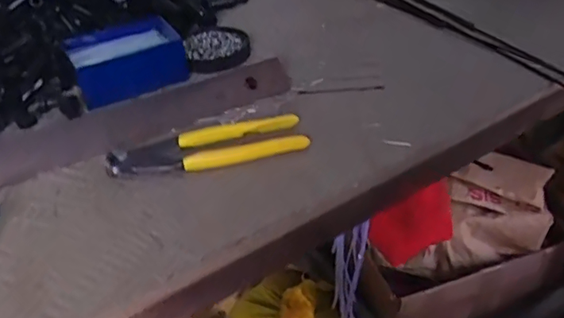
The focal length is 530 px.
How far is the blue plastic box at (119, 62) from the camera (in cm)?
56.7
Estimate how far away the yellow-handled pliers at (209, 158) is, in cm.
45.4
